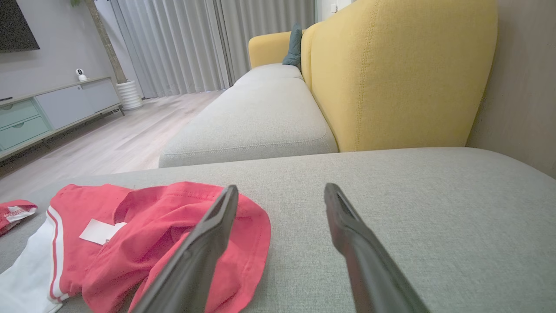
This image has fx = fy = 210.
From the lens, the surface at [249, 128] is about 0.68 m away.
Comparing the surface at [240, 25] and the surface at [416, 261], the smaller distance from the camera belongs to the surface at [416, 261].
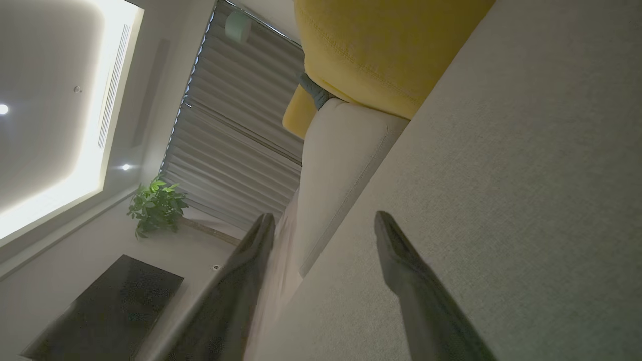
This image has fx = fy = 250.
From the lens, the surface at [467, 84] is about 0.31 m away.
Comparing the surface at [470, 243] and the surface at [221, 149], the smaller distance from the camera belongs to the surface at [470, 243].
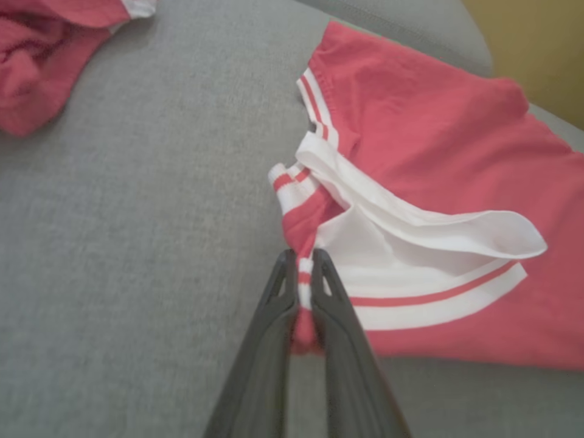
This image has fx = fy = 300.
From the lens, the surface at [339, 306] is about 0.08 m away.
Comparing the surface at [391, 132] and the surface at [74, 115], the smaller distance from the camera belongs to the surface at [74, 115].
